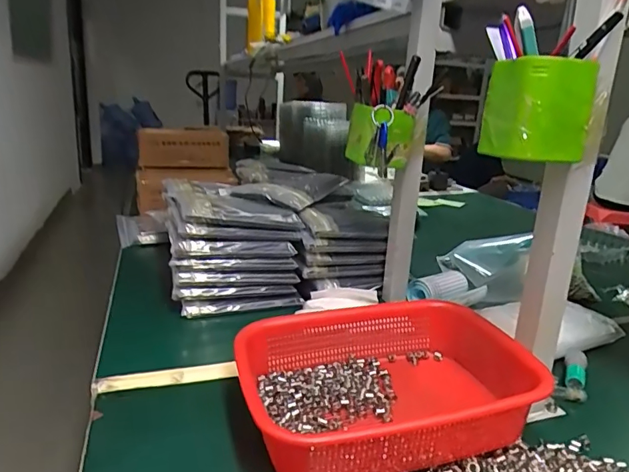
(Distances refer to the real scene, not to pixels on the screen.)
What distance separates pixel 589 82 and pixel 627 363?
0.430 meters

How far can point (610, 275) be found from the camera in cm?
105.3

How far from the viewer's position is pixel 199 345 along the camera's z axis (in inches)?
29.54

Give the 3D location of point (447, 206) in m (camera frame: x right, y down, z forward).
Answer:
(0.460, -0.103, 1.651)

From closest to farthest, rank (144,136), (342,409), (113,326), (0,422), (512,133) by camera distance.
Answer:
1. (512,133)
2. (342,409)
3. (113,326)
4. (144,136)
5. (0,422)

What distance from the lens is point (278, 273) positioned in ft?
2.490

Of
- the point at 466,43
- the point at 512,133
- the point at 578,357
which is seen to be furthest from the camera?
the point at 466,43

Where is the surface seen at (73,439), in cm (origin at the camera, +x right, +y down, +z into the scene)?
(-97.7, 82.3, 193.5)

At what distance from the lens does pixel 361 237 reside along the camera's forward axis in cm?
77.2

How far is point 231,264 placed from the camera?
2.423 ft

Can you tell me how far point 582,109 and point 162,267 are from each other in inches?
37.06

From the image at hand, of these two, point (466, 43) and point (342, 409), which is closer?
point (342, 409)

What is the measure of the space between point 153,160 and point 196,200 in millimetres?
933

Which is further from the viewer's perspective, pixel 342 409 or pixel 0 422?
pixel 0 422

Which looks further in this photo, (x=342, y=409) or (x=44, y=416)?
(x=44, y=416)

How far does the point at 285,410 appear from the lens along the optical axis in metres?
0.486

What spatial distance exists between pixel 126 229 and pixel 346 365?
0.863 meters

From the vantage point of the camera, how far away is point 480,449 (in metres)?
0.448

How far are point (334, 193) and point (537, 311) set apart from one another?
1.608ft

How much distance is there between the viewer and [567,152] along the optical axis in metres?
0.405

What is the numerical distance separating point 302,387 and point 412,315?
0.170 meters

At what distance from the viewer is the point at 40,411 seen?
1953 millimetres

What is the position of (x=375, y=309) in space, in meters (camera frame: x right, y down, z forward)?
(0.076, 0.092, 0.593)
